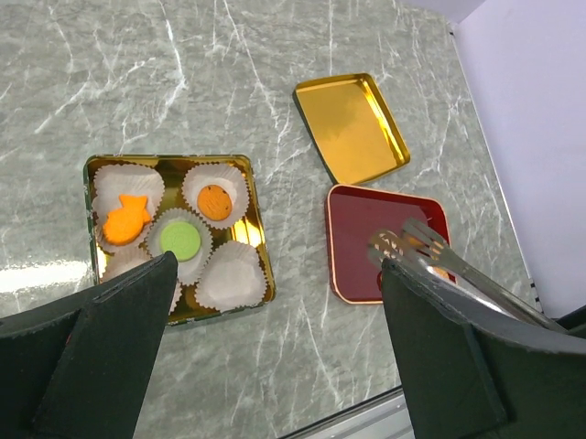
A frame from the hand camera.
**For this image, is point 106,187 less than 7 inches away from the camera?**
nope

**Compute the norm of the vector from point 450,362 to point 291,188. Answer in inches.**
about 16.4 inches

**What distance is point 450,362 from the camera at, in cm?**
about 8.5 centimeters

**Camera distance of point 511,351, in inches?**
about 2.4 inches

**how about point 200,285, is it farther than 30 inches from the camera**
nope

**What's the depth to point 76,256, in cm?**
about 35.2 centimeters

